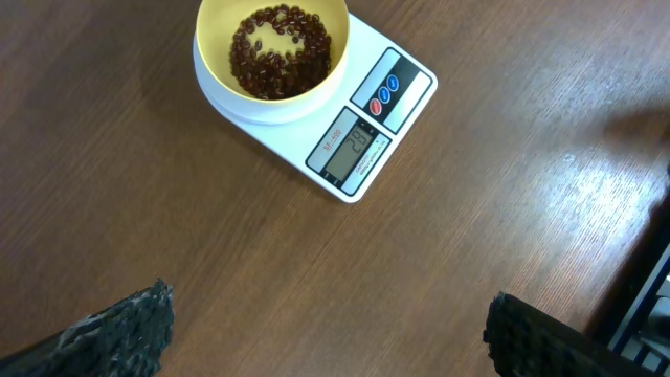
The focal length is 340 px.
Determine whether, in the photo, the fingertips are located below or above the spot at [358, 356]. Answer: above
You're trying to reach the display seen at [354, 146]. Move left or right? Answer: right
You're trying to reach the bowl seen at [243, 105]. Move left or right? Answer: left
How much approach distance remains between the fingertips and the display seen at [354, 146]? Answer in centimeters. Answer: 23.4 cm
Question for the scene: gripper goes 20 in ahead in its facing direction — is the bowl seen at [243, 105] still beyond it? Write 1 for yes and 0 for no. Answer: 0
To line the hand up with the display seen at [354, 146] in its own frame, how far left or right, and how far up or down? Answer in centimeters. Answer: right 1.8 cm, then down 3.2 cm
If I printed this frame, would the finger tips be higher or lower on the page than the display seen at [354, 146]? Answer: lower
